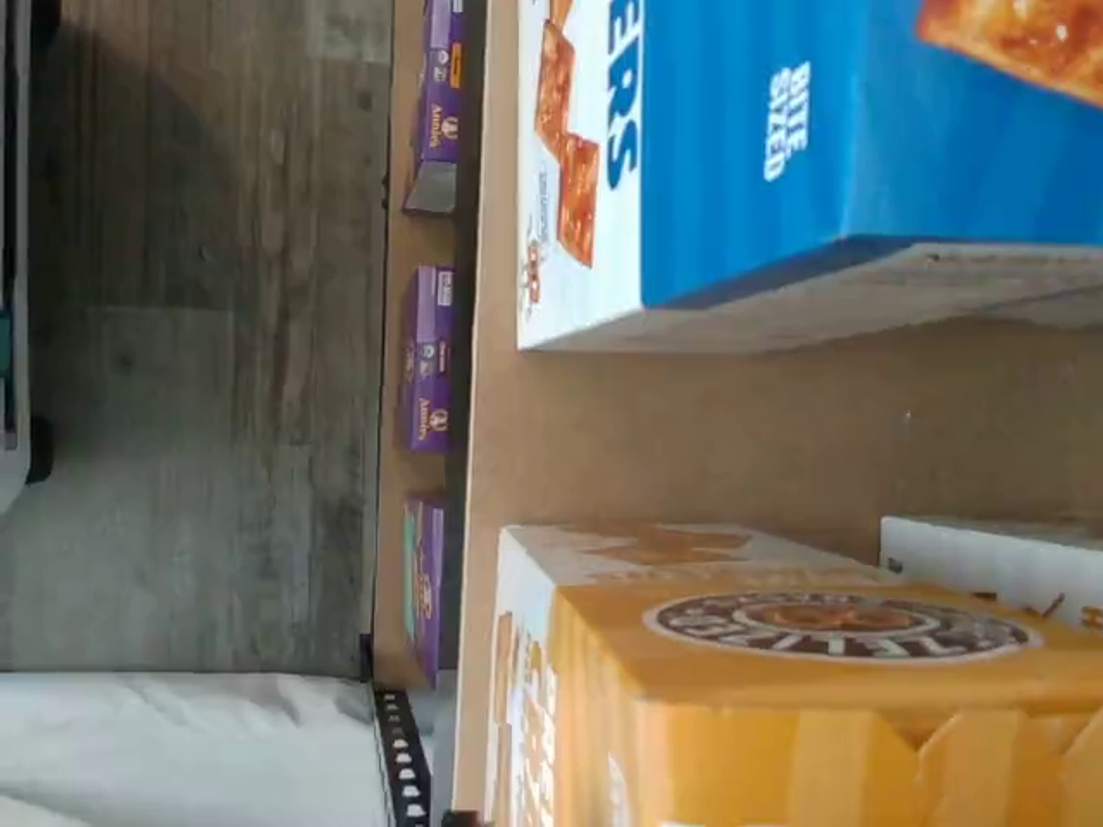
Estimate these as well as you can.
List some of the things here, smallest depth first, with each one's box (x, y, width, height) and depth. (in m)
blue cracker box: [517, 0, 586, 351]; 0.163 m
white box: [881, 517, 222, 114]; 0.261 m
purple box: [400, 265, 53, 188]; 0.766 m
purple box: [403, 494, 42, 193]; 0.817 m
purple box: [405, 0, 57, 214]; 0.843 m
white fabric: [0, 675, 386, 152]; 0.931 m

